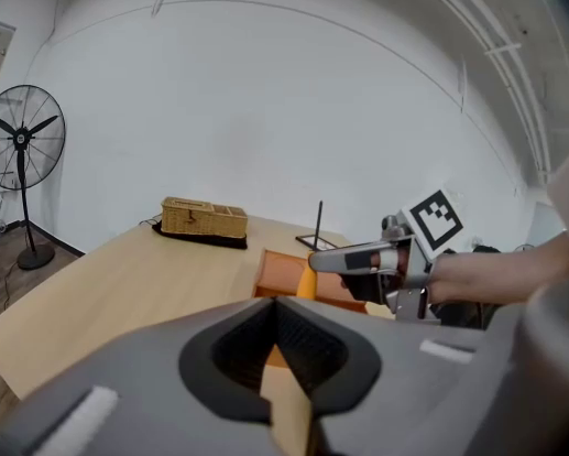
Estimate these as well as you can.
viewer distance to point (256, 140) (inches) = 32.5
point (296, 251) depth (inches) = 25.8
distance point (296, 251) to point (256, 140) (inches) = 24.7
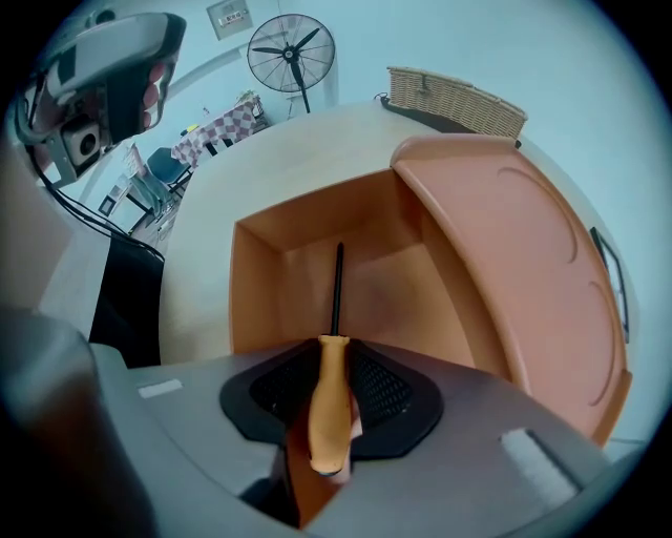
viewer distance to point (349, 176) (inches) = 7.1
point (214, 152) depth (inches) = 51.2
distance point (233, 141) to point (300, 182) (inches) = 60.1
